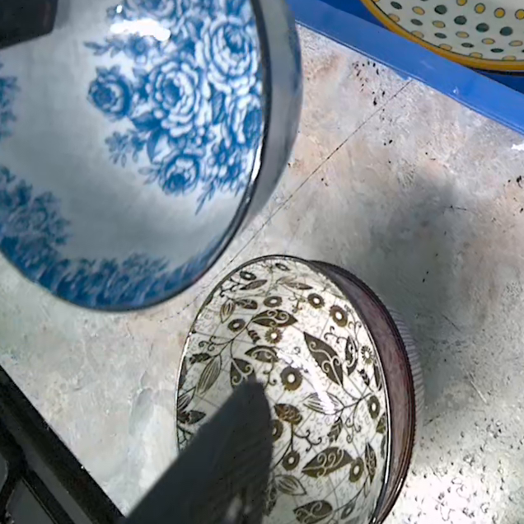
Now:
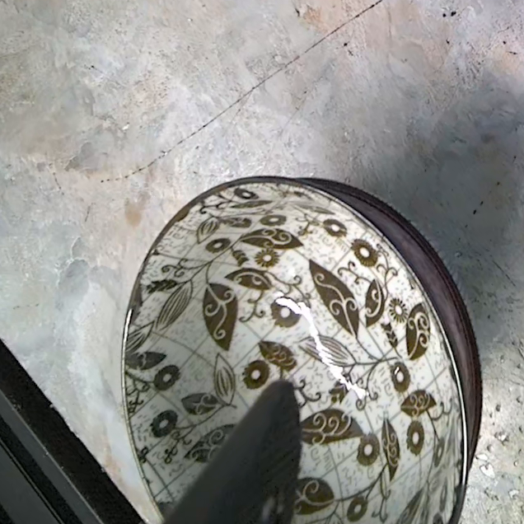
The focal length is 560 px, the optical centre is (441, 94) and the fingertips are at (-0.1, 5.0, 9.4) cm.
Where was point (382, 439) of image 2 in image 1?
[365, 458]
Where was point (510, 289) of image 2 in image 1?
[456, 334]
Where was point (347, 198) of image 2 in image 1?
[317, 269]
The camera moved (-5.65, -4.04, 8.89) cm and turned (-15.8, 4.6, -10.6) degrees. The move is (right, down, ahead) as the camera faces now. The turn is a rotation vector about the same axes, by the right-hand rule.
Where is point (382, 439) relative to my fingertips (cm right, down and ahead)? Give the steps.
Match in image 1: (365, 458)
Lens distortion: small
With the camera's turn undone = (365, 458) rotated by (15.8, -4.6, 10.6) degrees = (285, 251)
Shift in y = 251 - 439 = -188 px
Pixels from centre = 251 - 94 = 157 px
Depth = (focal length × move down - pixels from centre × move ahead) / shift = (560 × (-4.04) - 157 × 8.89) / (-188) = (-2262.4 - 1395.73) / (-188) = -3658.13 / (-188) = 19.5 cm
Right of the camera ≈ -2.1 cm
Down from the camera ≈ 11.3 cm
From the fingertips = (right, down, depth) - fingertips = (-2.1, 11.3, 19.5) - (-0.1, 5.0, 9.4) = (-2.0, 6.3, 10.1) cm
Between the fingers? no
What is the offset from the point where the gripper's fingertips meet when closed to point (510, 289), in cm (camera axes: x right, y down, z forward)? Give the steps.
Match in image 1: (456, 334)
Lens distortion: small
With the camera's turn undone = (456, 334) rotated by (15.8, -4.6, 10.6) degrees = (384, 163)
Shift in x = 384 - 510 = -126 px
Pixels from centre = 384 - 441 = -57 px
Depth = (focal length × move right - pixels from centre × move ahead) / shift = (560 × (-5.65) - (-57) × 8.89) / (-126) = (-3164 - (-506.73)) / (-126) = -2657.27 / (-126) = 21.1 cm
Right of the camera ≈ 2.6 cm
Down from the camera ≈ 6.9 cm
From the fingertips = (right, down, depth) - fingertips = (2.6, 6.9, 21.1) - (-0.1, 5.0, 9.4) = (2.7, 1.9, 11.7) cm
Between the fingers? no
